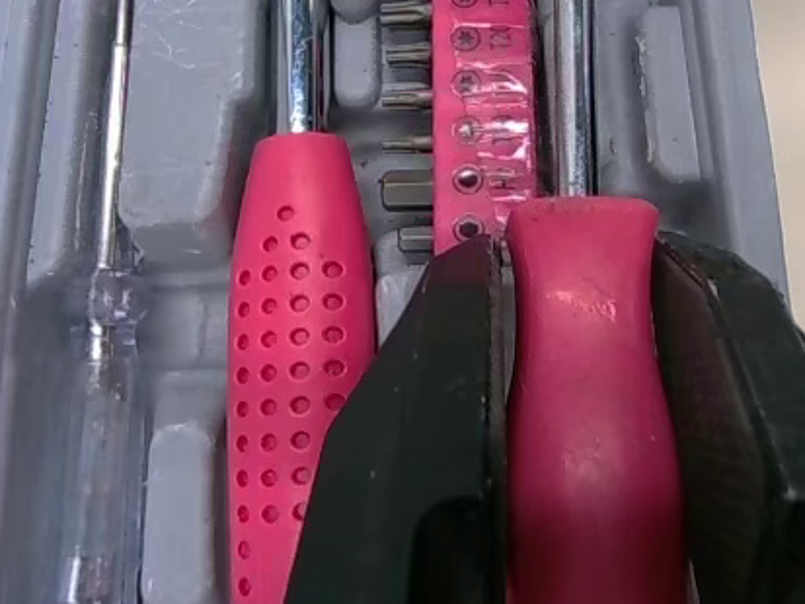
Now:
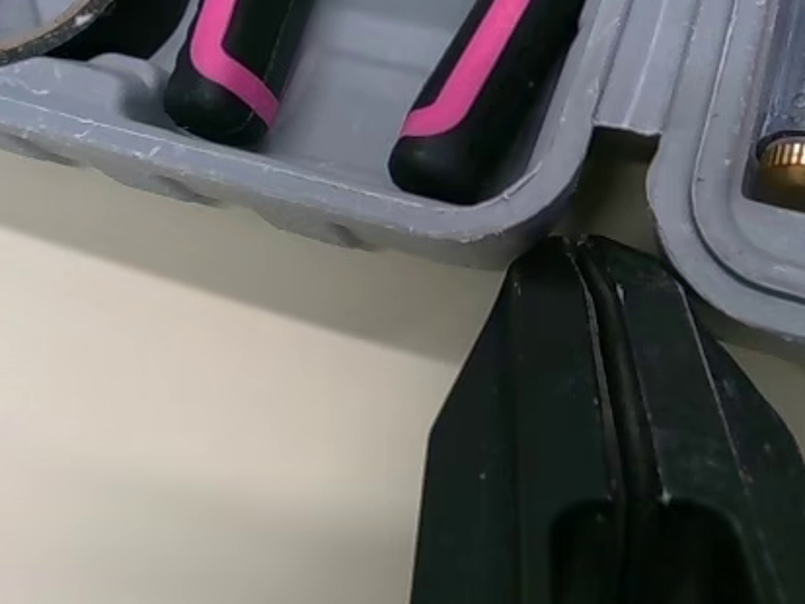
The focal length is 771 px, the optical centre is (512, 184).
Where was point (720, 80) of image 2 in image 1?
out of view
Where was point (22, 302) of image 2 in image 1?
out of view
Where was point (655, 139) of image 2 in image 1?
out of view
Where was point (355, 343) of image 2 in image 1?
out of view
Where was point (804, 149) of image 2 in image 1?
out of view
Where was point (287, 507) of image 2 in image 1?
out of view
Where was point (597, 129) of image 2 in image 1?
out of view
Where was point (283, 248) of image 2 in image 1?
out of view
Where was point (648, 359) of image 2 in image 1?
on the gripper
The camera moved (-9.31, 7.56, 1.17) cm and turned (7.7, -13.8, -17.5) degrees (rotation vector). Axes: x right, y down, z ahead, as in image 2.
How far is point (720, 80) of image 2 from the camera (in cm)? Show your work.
Same point in image 1: out of view, so can't triangulate
Estimated depth ≈ 8.7 cm
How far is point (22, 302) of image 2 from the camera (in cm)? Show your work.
Same point in image 1: out of view, so can't triangulate
Estimated depth ≈ 11.0 cm
